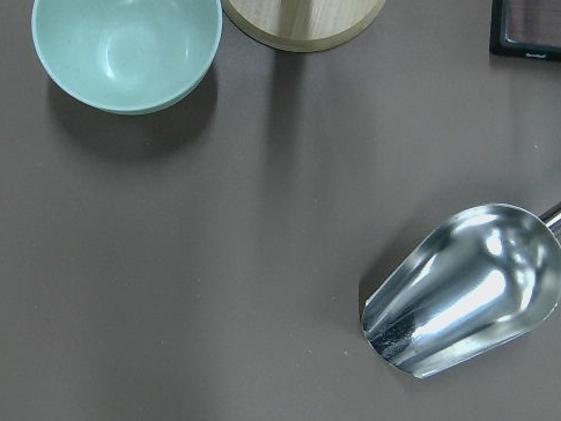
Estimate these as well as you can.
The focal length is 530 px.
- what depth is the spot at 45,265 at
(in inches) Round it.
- 16in
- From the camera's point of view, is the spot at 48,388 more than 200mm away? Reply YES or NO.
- YES
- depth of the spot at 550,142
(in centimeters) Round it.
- 45cm
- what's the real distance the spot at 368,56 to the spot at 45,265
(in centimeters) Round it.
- 31cm
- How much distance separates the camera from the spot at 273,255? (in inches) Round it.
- 16in
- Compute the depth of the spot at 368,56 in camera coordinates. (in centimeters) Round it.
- 45cm
